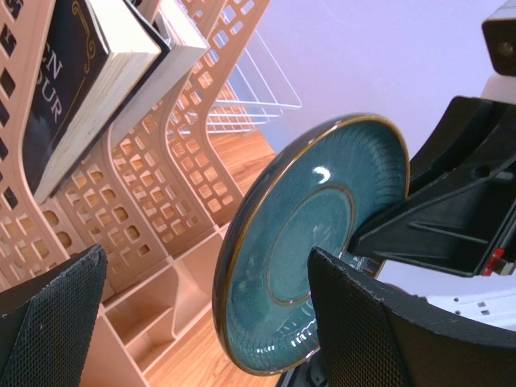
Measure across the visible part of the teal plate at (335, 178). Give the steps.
Physical size ≈ 13.1 cm
Edges: (222, 344), (396, 129)
Size in the image = √((396 - 222)² + (344 - 129)²) = 277 px
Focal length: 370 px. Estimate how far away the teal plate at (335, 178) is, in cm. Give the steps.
Depth = focal length · physical size / size in the image = 370 · 13.1 / 277 = 17.5 cm
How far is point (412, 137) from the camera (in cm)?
69.3
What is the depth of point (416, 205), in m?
0.209
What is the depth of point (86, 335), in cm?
12.8
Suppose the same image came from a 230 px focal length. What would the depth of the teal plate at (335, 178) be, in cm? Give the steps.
Depth = focal length · physical size / size in the image = 230 · 13.1 / 277 = 10.9 cm
